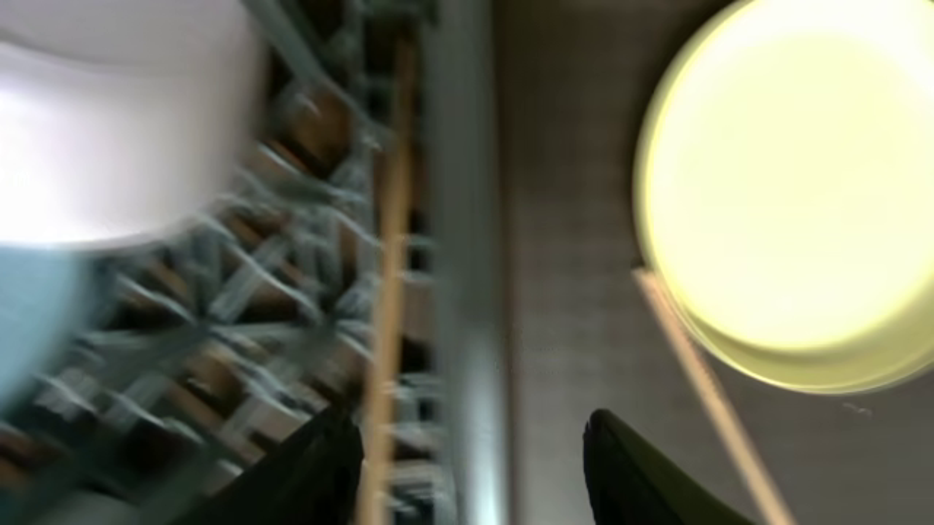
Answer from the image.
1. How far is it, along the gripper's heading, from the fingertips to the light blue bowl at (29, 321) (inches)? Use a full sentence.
Ignoring sideways offset, the light blue bowl at (29, 321) is ahead of the fingertips along the gripper's axis by 1.7 in.
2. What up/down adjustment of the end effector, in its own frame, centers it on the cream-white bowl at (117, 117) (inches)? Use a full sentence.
For the arm to point straight at the cream-white bowl at (117, 117), its up/down shift in the tool frame is 2.1 in up.
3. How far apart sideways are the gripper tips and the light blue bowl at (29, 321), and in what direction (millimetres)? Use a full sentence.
Lining my fingers up with the light blue bowl at (29, 321) takes a sideways move of 128 mm left.
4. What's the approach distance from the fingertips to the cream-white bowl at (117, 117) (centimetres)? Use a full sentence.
The along-axis distance from the fingertips to the cream-white bowl at (117, 117) works out to 4.5 cm.
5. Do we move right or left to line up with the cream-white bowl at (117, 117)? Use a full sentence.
To reach the cream-white bowl at (117, 117), the hand has to go left.
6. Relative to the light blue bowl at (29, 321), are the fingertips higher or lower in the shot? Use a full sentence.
In the shot, the fingertips appear lower than the light blue bowl at (29, 321).
